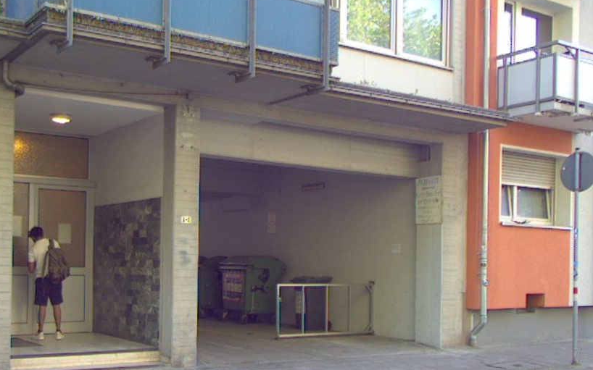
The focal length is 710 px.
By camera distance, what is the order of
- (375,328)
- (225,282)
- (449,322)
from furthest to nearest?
1. (225,282)
2. (375,328)
3. (449,322)

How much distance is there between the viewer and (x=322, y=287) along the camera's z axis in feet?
43.6

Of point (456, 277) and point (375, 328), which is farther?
point (375, 328)

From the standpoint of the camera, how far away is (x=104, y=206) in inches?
417

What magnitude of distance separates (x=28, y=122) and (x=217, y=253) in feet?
22.5

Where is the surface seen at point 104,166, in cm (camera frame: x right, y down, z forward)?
(-298, -30, 1087)

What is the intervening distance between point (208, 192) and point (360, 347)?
7611 millimetres

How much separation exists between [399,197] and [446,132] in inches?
55.0

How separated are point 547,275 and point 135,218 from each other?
27.0 feet

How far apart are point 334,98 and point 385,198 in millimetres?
3816

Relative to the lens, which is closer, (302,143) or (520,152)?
(302,143)

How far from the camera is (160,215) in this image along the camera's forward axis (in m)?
9.44

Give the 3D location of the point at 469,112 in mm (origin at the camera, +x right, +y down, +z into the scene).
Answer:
(2596, -1048, 11822)

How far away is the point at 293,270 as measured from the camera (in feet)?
51.3

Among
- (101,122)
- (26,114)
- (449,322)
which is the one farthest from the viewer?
(449,322)

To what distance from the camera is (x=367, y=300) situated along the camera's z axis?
13.9 meters

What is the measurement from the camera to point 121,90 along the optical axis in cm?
895

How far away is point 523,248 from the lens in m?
13.9

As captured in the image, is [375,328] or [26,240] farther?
[375,328]

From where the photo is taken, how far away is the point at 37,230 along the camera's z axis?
9941 millimetres

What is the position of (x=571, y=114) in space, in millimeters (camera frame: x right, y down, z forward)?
(4690, -1128, 13682)

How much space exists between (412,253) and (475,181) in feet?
5.17

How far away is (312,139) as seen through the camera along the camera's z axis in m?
11.7
